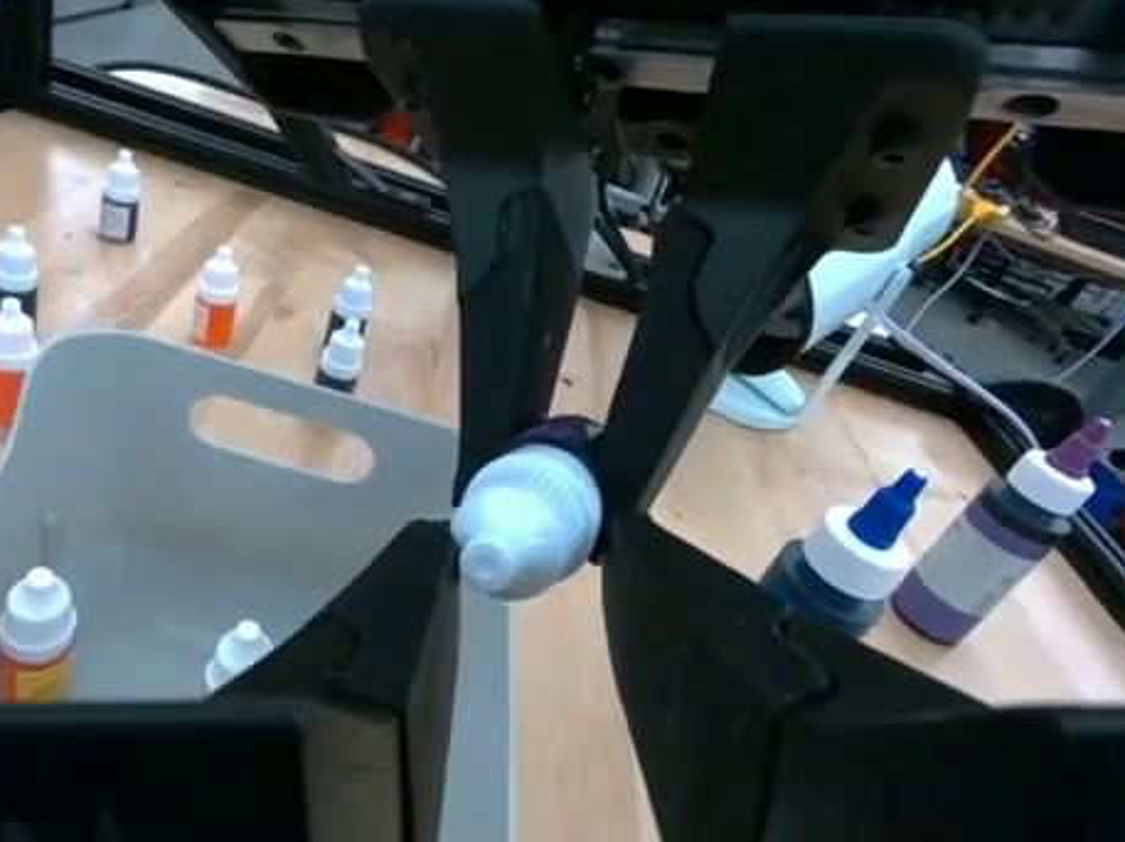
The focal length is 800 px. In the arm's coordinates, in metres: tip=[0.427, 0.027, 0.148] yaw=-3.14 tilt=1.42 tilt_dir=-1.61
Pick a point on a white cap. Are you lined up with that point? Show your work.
White cap: pixel (530, 513)
Where the gripper would land if it went straight down: (532, 537)
Error right in the picture ≈ -0.005 m
Error up in the picture ≈ -0.010 m (measured parallel to the ground, though from here the point appears above the landing spot)
Picture right, in the arm's axes = (cos(yaw), sin(yaw)) = (cos(-3.14), sin(-3.14)) = (-1.000, -0.002)
Picture up, in the arm's axes = (-sin(yaw), cos(yaw)) = (0.002, -1.000)
Move = error right × picture right + error up × picture up = -0.005 × (-1.000, -0.002) + (-0.010) × (0.002, -1.000) = (0.005, 0.010) m
Target = tip + move = (0.427, 0.027) + (0.005, 0.010) = (0.432, 0.037) m
Distance to move = √(0.005² + 0.010²) = 0.011 m
Lined up (within 0.02 m)? 0.011 < 0.02, so yes
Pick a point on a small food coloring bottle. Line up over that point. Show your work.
Small food coloring bottle: pixel (119, 200)
Where the gripper would land if it went straight down: (532, 537)
Error right in the picture ≈ -0.169 m
Error up in the picture ≈ 0.332 m
Picture right, in the arm's axes = (cos(yaw), sin(yaw)) = (cos(-3.14), sin(-3.14)) = (-1.000, -0.002)
Picture up, in the arm's axes = (-sin(yaw), cos(yaw)) = (0.002, -1.000)
Move = error right × picture right + error up × picture up = -0.169 × (-1.000, -0.002) + 0.332 × (0.002, -1.000) = (0.170, -0.332) m
Target = tip + move = (0.427, 0.027) + (0.170, -0.332) = (0.597, -0.305) m
Distance to move = √(0.170² + (-0.332)²) = 0.373 m
Lined up before moving (within 0.02 m)? 0.373 ≥ 0.02, so no
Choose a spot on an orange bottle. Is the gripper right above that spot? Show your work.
Orange bottle: pixel (11, 350)
Where the gripper would land if it went straight down: (532, 537)
Error right in the picture ≈ -0.149 m
Error up in the picture ≈ 0.171 m
Picture right, in the arm's axes = (cos(yaw), sin(yaw)) = (cos(-3.14), sin(-3.14)) = (-1.000, -0.002)
Picture up, in the arm's axes = (-sin(yaw), cos(yaw)) = (0.002, -1.000)
Move = error right × picture right + error up × picture up = -0.149 × (-1.000, -0.002) + 0.171 × (0.002, -1.000) = (0.149, -0.171) m
Target = tip + move = (0.427, 0.027) + (0.149, -0.171) = (0.576, -0.144) m
Distance to move = √(0.149² + (-0.171)²) = 0.227 m
Lined up (within 0.02 m)? 0.227 ≥ 0.02, so no
